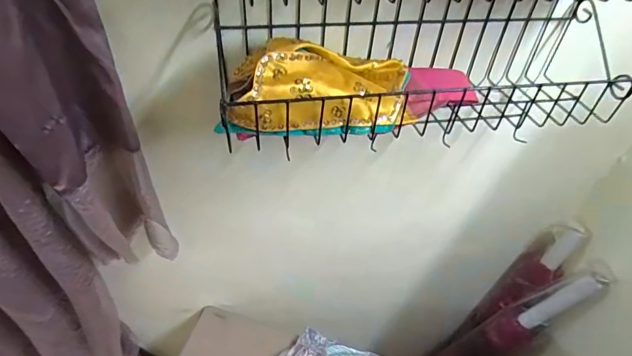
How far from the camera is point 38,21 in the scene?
31.7 centimetres

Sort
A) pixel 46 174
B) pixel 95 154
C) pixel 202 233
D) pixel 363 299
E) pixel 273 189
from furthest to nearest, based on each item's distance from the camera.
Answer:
1. pixel 363 299
2. pixel 202 233
3. pixel 273 189
4. pixel 95 154
5. pixel 46 174

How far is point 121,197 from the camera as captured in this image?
49.8 centimetres

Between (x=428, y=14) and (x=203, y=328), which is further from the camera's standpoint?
(x=203, y=328)

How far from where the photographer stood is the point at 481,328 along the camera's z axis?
0.879m

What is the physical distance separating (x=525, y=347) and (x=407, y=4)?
745 millimetres

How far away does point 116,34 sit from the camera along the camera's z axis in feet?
1.170

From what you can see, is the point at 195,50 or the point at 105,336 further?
the point at 105,336

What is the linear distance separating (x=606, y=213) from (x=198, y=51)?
0.712 m

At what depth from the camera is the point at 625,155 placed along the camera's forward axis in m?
0.635

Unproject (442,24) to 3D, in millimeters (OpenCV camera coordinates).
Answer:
(137, -166, 423)

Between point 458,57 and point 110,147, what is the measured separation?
416mm

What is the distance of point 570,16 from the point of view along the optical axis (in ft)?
1.467

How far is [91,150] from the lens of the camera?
422 mm

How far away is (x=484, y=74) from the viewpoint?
0.477m

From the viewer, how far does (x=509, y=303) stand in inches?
32.69

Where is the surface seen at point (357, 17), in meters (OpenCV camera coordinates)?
(0.043, -0.165, 0.402)

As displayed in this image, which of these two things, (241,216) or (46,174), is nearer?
(46,174)

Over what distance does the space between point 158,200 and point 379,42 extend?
0.320 m

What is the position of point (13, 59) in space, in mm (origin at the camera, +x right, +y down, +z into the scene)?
(-235, -92, 304)

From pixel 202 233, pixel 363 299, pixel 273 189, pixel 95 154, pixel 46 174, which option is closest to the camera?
pixel 46 174

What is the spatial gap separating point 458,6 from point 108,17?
1.124 ft

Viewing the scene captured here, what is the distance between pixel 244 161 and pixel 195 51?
0.532 ft
